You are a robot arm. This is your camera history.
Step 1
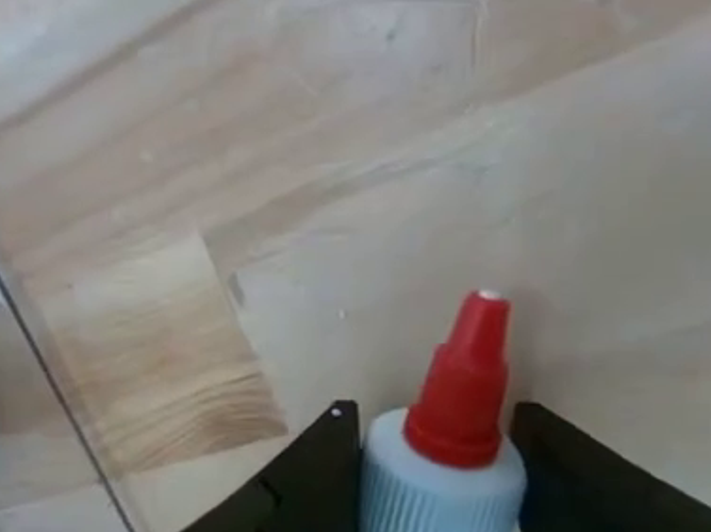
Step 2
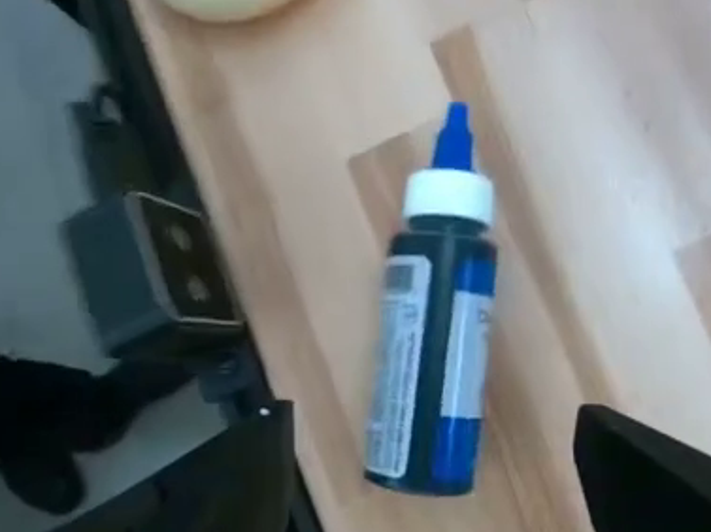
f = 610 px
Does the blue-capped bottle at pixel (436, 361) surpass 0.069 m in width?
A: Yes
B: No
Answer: B: No
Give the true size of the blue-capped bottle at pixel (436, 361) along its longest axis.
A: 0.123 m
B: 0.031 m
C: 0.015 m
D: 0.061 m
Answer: A: 0.123 m
